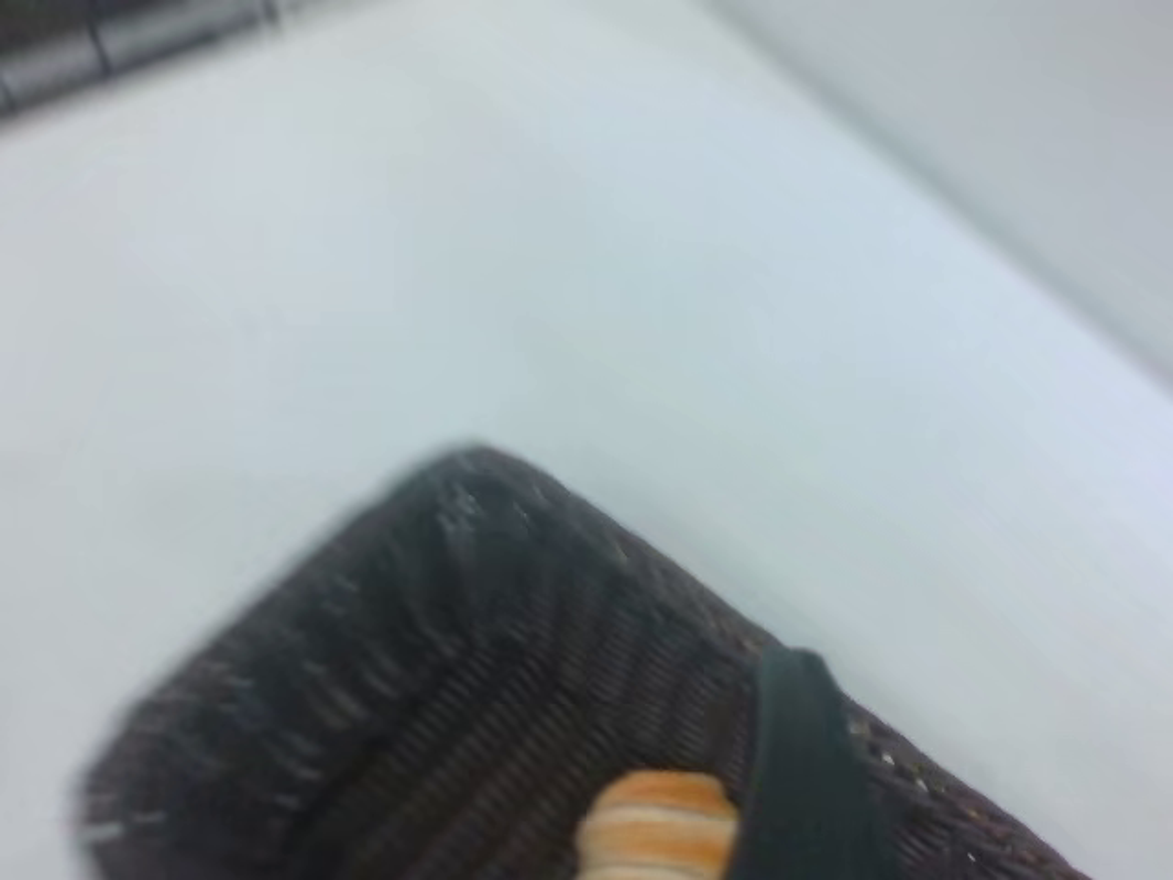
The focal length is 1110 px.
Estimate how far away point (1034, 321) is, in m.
0.591
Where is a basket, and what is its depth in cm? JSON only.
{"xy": [422, 710], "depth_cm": 44.6}
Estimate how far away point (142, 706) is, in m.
0.384
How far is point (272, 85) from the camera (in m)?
0.699
